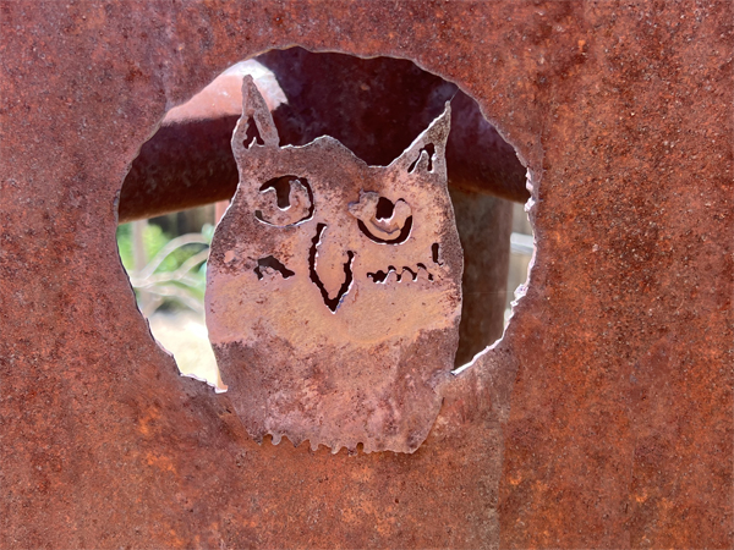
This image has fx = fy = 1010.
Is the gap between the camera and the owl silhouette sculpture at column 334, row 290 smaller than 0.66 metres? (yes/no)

yes

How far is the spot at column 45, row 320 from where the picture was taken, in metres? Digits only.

0.490

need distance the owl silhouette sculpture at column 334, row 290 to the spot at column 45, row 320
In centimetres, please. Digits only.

14.1

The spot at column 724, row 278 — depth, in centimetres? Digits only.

49.8

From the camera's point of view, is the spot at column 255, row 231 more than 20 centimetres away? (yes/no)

yes

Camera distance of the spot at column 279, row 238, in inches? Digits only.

18.9

